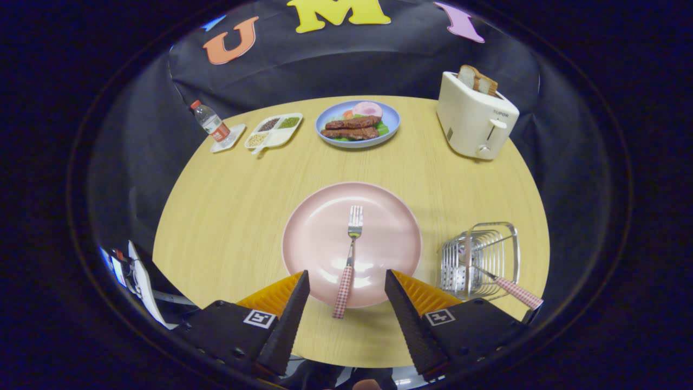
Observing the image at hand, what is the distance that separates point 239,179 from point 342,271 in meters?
0.34

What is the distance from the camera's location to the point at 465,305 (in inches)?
2.39

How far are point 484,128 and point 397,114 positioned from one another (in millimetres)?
222

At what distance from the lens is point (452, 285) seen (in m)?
0.17

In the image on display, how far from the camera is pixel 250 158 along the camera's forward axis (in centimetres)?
39.4

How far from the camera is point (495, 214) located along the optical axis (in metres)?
0.24

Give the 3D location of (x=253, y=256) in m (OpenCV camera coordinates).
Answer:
(-0.173, 0.117, 0.258)

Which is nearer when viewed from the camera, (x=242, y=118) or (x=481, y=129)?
(x=481, y=129)

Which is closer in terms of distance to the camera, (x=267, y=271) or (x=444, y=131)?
(x=267, y=271)

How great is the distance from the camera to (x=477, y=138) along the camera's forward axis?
25.4 cm

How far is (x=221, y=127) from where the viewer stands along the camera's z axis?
1.256 feet

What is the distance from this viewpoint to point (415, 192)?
0.966ft

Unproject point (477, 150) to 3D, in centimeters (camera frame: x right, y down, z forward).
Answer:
(26.5, -11.7, 27.9)

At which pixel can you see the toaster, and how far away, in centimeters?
[475,119], 21.9 centimeters

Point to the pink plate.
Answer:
[319,238]

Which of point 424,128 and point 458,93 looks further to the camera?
point 424,128

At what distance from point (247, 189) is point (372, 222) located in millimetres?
279

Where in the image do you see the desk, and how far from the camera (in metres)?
(227, 217), 0.305 metres

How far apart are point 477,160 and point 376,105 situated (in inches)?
12.23

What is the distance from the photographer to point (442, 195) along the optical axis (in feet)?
0.93
